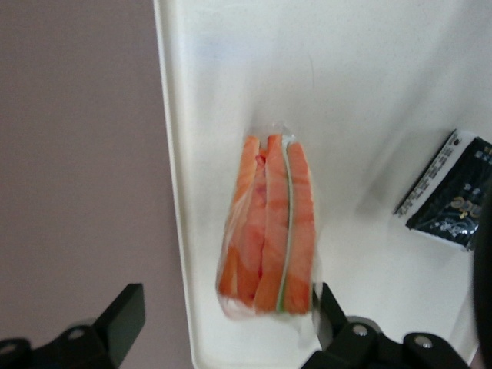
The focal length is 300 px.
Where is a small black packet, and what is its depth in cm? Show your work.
Position in the image: (450, 193)
Opposite edges: (430, 236), (465, 131)
Size in pixels = √((465 − 430)² + (236 − 131)²) = 111 px
Physical size ≈ 7.3 cm
Depth = focal length × physical size / size in pixels = 300 × 7.3 / 111 = 19.7 cm
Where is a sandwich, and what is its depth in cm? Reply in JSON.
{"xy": [269, 227], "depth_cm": 14.8}
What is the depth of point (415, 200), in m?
0.206
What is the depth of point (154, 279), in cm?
26.1
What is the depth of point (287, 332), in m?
0.282
